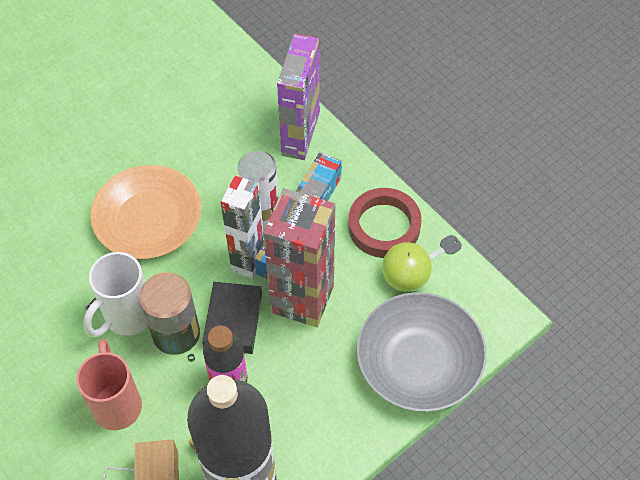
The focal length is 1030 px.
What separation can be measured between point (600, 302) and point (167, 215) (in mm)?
1317

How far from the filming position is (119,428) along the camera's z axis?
1347mm

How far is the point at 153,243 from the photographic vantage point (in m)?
1.489

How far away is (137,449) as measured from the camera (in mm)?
1287

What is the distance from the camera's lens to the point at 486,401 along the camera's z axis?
233.6cm

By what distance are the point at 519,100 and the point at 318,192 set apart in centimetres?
143.1

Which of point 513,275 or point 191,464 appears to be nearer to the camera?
point 191,464

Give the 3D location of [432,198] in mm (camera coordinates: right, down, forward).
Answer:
(286, -105, 2613)

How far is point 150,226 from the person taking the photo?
150.4 cm

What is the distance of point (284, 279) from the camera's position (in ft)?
4.375

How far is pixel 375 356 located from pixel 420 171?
132.2 cm

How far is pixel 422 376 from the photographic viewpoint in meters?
1.383

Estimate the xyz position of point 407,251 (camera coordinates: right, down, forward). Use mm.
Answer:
(120, 16, 1413)

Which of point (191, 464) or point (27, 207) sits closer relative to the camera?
point (191, 464)

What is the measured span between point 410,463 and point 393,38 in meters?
1.224

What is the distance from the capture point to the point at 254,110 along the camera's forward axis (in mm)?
1616

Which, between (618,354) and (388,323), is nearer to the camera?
(388,323)
